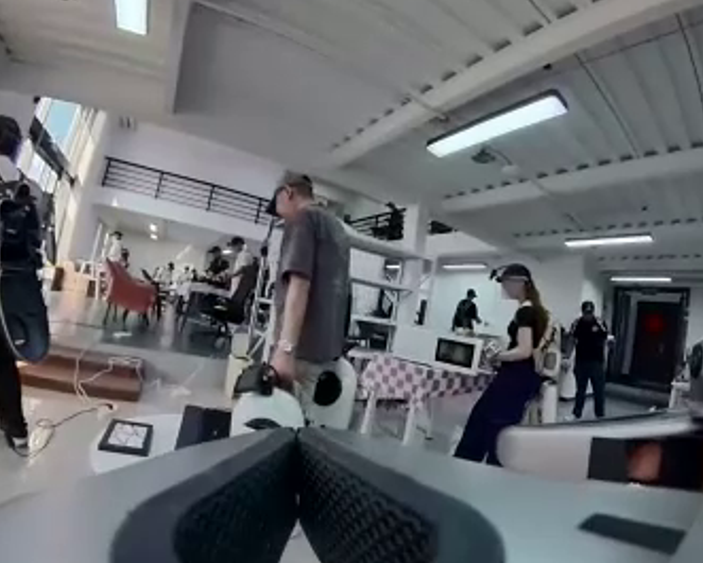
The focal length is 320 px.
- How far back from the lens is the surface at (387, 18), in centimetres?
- 167.4cm
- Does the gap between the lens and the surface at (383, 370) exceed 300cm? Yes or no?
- no
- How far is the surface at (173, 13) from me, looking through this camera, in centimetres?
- 141.5cm
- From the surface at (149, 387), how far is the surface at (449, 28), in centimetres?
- 353.9cm
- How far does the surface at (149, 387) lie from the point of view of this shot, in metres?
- 2.370m
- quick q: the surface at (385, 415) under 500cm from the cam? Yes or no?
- yes
